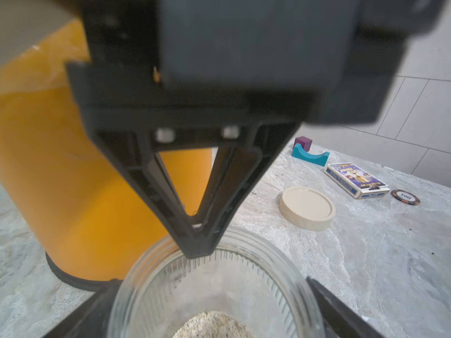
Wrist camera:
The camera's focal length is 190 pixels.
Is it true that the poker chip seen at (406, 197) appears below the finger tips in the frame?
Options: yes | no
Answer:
no
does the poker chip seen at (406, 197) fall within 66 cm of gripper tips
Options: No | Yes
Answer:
Yes
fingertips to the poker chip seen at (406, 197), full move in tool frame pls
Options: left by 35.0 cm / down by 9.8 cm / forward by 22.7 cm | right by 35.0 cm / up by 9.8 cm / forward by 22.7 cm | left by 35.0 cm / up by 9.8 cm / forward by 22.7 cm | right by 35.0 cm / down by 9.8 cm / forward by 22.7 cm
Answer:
right by 35.0 cm / down by 9.8 cm / forward by 22.7 cm
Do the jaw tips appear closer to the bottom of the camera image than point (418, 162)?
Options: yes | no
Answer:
yes
